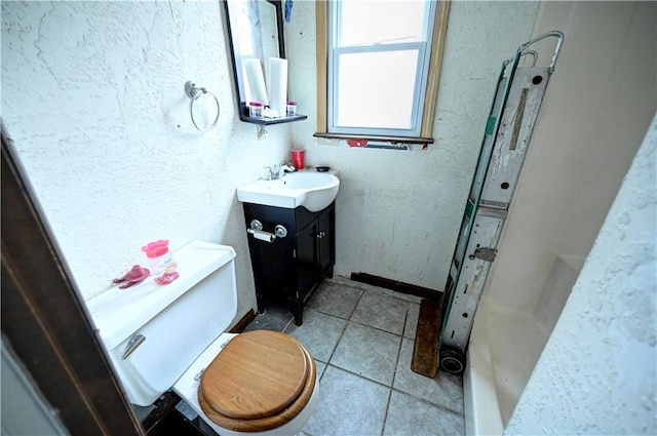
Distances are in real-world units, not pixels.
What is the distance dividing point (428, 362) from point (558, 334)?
112 centimetres

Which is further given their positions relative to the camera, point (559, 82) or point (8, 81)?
point (559, 82)

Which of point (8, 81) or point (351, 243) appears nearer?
point (8, 81)

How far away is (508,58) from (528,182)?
640mm

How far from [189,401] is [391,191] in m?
1.46

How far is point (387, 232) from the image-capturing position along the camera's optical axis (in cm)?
184

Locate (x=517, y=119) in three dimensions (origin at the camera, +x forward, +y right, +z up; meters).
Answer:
(0.93, 0.68, 0.35)

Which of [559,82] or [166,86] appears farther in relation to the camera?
[559,82]

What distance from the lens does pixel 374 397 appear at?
1.26m

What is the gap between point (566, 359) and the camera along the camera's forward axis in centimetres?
43

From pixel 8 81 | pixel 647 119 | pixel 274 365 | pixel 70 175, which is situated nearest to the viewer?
pixel 8 81

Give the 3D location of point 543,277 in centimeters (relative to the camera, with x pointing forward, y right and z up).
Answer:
(156, 130, -36)

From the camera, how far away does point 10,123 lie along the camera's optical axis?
625mm

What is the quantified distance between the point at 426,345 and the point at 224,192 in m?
1.42

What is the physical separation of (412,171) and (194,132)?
121cm

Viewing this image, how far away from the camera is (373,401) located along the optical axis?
4.08 ft

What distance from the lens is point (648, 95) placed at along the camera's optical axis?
114cm

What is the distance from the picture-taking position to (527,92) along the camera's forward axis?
886mm

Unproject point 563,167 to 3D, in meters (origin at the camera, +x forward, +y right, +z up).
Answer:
(1.35, 1.22, 0.26)

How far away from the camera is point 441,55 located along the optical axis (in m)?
1.35

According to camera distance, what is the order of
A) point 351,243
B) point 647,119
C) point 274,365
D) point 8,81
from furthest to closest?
1. point 351,243
2. point 647,119
3. point 274,365
4. point 8,81

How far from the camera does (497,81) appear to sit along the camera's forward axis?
4.16ft

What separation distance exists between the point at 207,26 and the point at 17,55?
2.21ft
